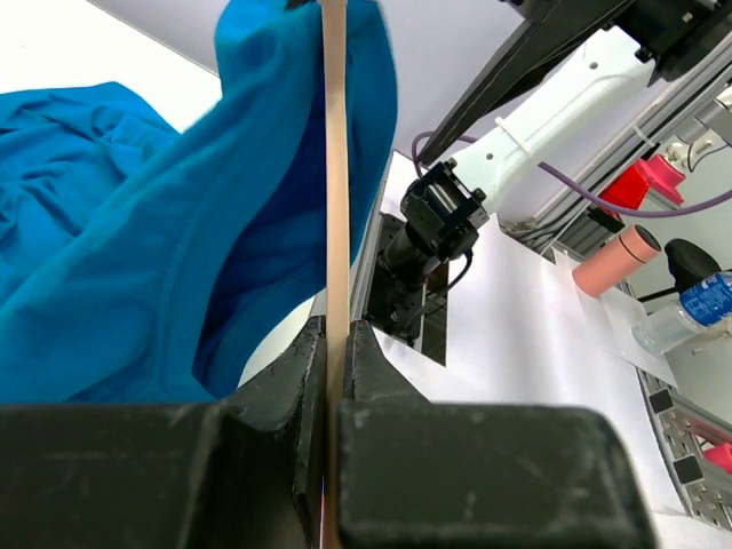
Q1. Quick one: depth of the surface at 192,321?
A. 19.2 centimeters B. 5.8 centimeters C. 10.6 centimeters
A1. A

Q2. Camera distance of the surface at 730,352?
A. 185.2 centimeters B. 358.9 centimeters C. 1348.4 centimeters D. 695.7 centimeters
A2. A

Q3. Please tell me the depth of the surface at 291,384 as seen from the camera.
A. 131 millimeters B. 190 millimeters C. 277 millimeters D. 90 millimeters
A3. D

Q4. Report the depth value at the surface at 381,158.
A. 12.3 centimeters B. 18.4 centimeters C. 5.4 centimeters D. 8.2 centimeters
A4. B

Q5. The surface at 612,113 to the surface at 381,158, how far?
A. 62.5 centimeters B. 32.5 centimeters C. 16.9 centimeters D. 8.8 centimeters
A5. A

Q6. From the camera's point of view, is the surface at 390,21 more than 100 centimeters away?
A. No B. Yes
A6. A

